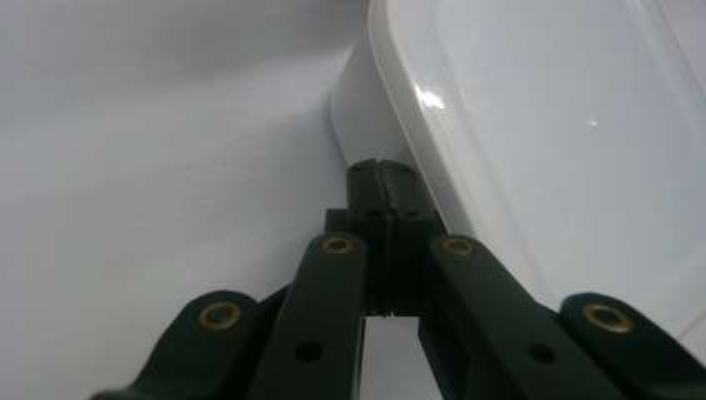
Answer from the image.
> Work out how far point column 183, row 92 is from point column 373, row 239.
[A] 90 mm [B] 53 mm
[A] 90 mm
> depth from camera for point column 172, row 95
[A] 1256 mm [B] 581 mm [C] 124 mm [D] 269 mm
[C] 124 mm
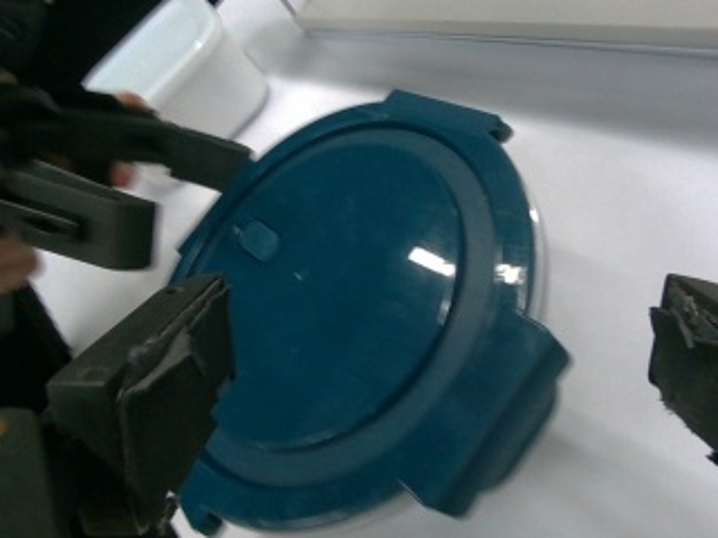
> Work out how far point column 238, row 294 is from point column 324, row 348.
[A] 71 mm [B] 47 mm [C] 108 mm [D] 31 mm
[B] 47 mm
> depth from camera for point column 404, row 326
[A] 131 mm [B] 48 mm [C] 79 mm
[A] 131 mm
